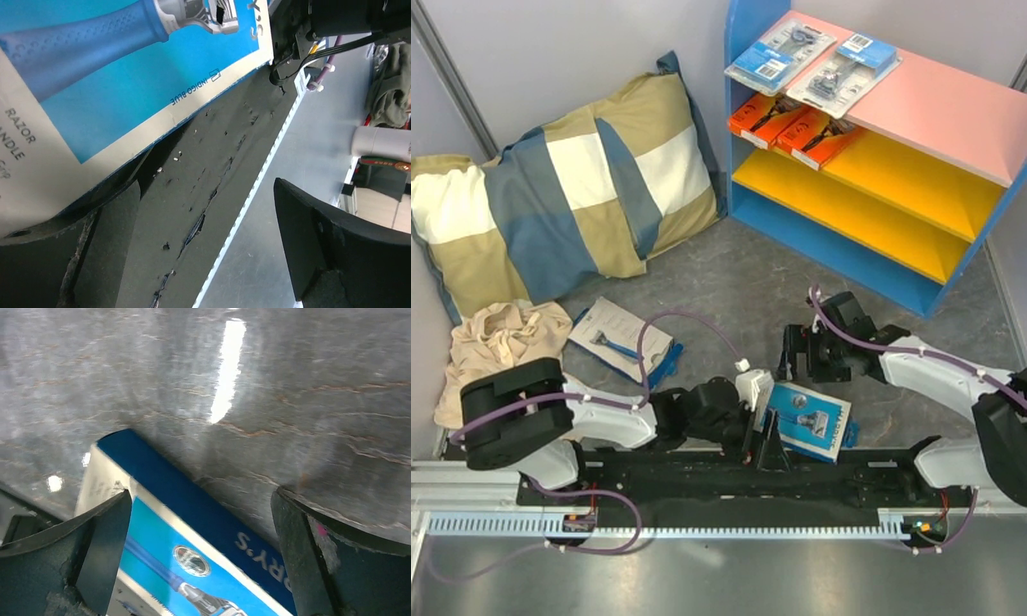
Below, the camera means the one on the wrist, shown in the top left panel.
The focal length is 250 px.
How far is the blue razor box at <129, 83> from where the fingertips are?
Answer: Around 0.073 m to the blue razor box at <129, 83>.
